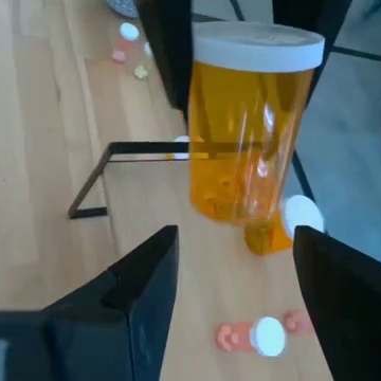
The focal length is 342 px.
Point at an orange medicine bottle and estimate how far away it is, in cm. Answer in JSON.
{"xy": [243, 138], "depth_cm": 11.7}
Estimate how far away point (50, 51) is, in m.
0.484
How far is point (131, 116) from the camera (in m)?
0.510
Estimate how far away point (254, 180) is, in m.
0.126
